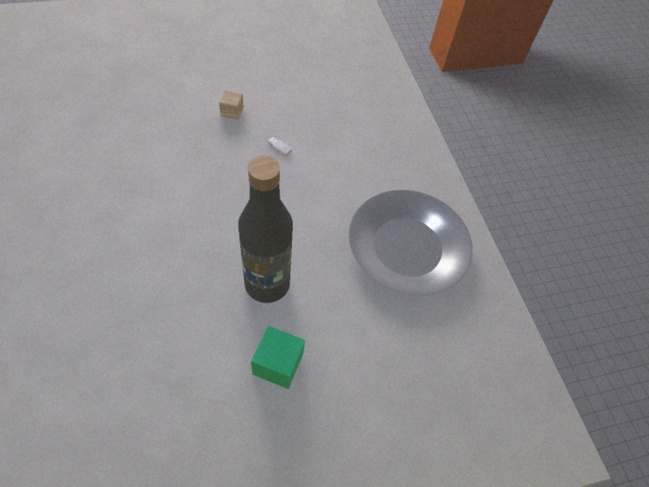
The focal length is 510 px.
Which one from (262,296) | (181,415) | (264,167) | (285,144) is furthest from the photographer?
(285,144)

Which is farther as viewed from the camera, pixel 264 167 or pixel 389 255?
pixel 389 255

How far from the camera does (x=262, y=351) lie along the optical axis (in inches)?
22.70

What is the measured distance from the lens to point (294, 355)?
577mm

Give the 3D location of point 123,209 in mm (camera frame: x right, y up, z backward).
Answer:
(-283, 47, -719)

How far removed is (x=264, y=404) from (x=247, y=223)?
8.47 inches

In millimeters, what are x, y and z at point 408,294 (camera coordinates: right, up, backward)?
(108, -65, -659)

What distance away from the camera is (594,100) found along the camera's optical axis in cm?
201.4

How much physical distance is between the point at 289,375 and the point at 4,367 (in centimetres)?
33.2

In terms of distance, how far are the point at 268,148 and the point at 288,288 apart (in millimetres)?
250

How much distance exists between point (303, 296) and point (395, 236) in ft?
0.530

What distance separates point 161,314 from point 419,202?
0.390 metres

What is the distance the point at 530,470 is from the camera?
576mm

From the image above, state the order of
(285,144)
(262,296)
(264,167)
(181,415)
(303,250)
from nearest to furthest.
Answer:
1. (264,167)
2. (181,415)
3. (262,296)
4. (303,250)
5. (285,144)

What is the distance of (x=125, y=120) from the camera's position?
81.0 cm

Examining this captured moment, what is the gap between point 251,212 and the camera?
0.524m

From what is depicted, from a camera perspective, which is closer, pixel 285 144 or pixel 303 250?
pixel 303 250

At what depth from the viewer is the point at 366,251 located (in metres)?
0.702

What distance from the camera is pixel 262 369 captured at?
579 millimetres

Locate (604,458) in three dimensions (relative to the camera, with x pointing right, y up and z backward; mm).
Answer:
(702, -538, -1280)

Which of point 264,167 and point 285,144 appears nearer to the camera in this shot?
point 264,167

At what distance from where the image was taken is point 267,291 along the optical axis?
0.633m

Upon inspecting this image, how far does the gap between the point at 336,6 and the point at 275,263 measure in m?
0.667
